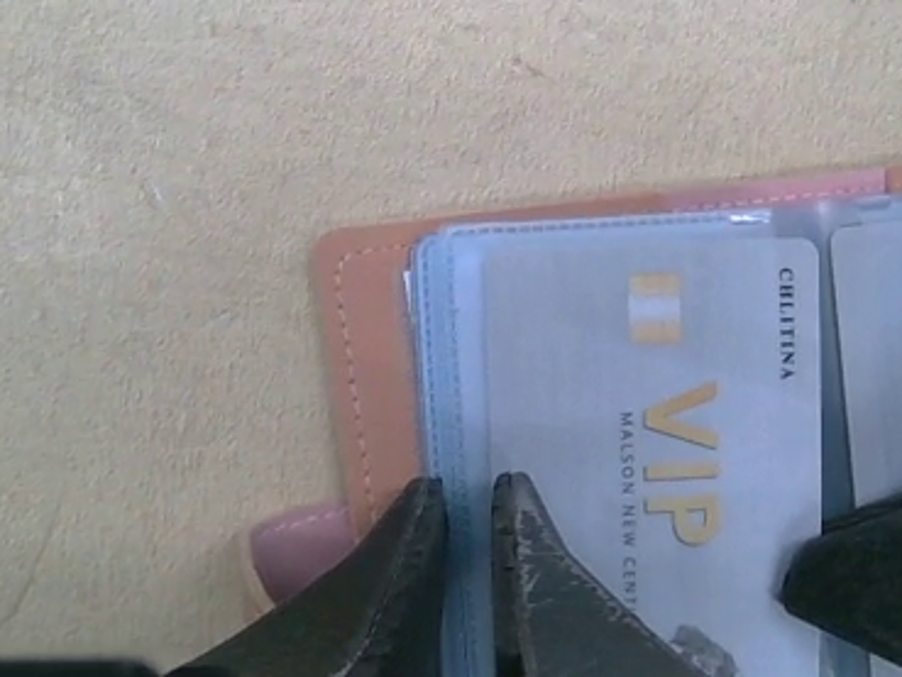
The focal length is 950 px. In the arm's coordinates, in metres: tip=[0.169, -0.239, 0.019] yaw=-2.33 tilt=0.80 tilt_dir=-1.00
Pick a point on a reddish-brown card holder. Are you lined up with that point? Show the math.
Reddish-brown card holder: at (365, 353)
Going straight down, the gripper lands at: (455, 484)
Error right in the image ≈ -0.015 m
Error up in the image ≈ 0.022 m
Image right, in the arm's axes = (cos(yaw), sin(yaw)) = (cos(-2.33), sin(-2.33)) = (-0.688, -0.725)
Image up, in the arm's axes = (-sin(yaw), cos(yaw)) = (0.725, -0.688)
Move = error right × image right + error up × image up = -0.015 × (-0.688, -0.725) + 0.022 × (0.725, -0.688) = (0.026, -0.004) m
Target = tip + move = (0.169, -0.239) + (0.026, -0.004) = (0.195, -0.243) m
Distance to move = √(0.026² + (-0.004)²) = 0.026 m
Lined up (within 0.02 m)? 0.026 ≥ 0.02, so no
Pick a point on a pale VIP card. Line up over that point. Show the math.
Pale VIP card: at (658, 380)
Going straight down, the gripper lands at: (455, 484)
Error right in the image ≈ 0.032 m
Error up in the image ≈ 0.018 m
Image right, in the arm's axes = (cos(yaw), sin(yaw)) = (cos(-2.33), sin(-2.33)) = (-0.688, -0.725)
Image up, in the arm's axes = (-sin(yaw), cos(yaw)) = (0.725, -0.688)
Move = error right × image right + error up × image up = 0.032 × (-0.688, -0.725) + 0.018 × (0.725, -0.688) = (-0.009, -0.036) m
Target = tip + move = (0.169, -0.239) + (-0.009, -0.036) = (0.160, -0.275) m
Distance to move = √((-0.009)² + (-0.036)²) = 0.037 m
Already lined up (within 0.02 m)? 0.037 ≥ 0.02, so no
